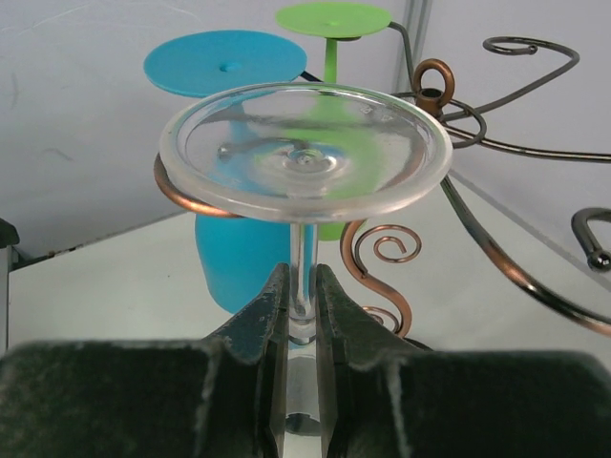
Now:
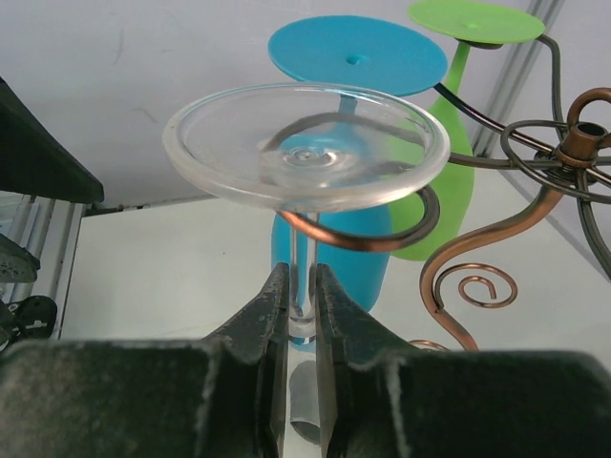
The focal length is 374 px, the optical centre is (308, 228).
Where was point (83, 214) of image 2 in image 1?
[10, 268]
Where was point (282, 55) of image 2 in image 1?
[159, 74]
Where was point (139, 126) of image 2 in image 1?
[54, 167]
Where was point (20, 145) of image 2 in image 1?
out of view
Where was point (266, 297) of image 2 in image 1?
on the gripper
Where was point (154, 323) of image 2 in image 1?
hidden
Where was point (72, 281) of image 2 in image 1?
[9, 339]
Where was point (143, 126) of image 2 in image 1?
[58, 166]
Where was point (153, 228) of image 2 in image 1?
[89, 267]
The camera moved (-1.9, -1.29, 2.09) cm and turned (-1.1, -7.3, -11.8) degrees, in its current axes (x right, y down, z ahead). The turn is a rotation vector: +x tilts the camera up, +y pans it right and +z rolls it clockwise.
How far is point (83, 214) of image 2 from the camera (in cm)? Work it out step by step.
In image 1: (10, 268)
Lens distortion: small
Corrected for the turn = (10, 268) rotated by (1.1, 7.3, 11.8) degrees = (80, 206)
Shift in y = 206 - 214 = -8 px, too small to triangulate
Depth by eye ≈ 55.6 cm
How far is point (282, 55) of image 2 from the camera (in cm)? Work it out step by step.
In image 1: (159, 74)
Lens distortion: small
Corrected for the turn = (159, 74) rotated by (1.1, 7.3, 11.8) degrees = (244, 49)
Shift in x = 244 - 282 = -38 px
Pixels from centre = 244 - 308 = -64 px
Depth = (focal length × move right - pixels from centre × move ahead) / shift = (374 × (-1.9) - (-64) × 2.09) / (-38) = (-710.6 - (-133.76)) / (-38) = -576.84 / (-38) = 15.2 cm
